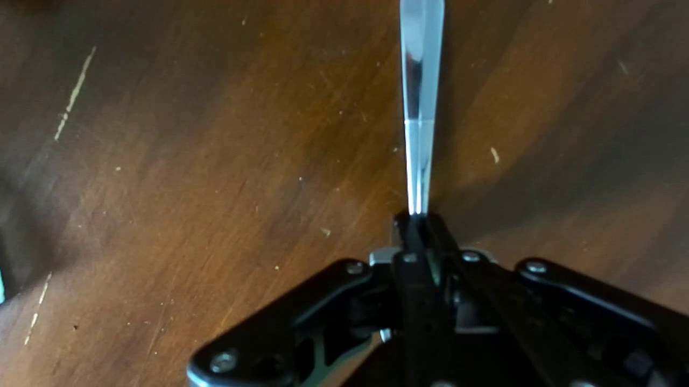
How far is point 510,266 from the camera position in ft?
0.608

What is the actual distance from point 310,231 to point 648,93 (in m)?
0.154

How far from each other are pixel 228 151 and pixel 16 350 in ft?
0.423

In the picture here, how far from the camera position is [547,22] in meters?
0.153

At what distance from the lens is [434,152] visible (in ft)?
0.539

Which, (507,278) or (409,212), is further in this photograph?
(409,212)

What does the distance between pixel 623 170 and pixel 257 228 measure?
16.3 centimetres

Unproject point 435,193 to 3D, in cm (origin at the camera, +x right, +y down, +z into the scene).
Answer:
(3.8, -0.2, 17.0)

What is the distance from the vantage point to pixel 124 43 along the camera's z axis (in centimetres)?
13.9

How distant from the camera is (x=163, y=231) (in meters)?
0.162

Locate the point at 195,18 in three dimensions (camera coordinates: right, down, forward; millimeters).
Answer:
(-53, -63, 139)

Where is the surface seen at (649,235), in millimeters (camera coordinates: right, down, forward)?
(144, 19, 189)

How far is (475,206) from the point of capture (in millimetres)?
174

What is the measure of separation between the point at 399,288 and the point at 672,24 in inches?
6.25

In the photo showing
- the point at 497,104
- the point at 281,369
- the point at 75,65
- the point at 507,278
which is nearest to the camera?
the point at 281,369

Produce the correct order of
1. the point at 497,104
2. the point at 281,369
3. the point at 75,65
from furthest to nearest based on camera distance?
the point at 497,104
the point at 75,65
the point at 281,369

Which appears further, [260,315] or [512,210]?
[512,210]

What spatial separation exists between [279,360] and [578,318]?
0.082m

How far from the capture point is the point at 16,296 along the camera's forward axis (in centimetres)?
16.3

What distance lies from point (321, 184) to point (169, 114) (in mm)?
63

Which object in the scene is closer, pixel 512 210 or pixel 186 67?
pixel 186 67

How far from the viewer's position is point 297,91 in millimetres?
151

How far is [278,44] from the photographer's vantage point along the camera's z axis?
0.145 meters
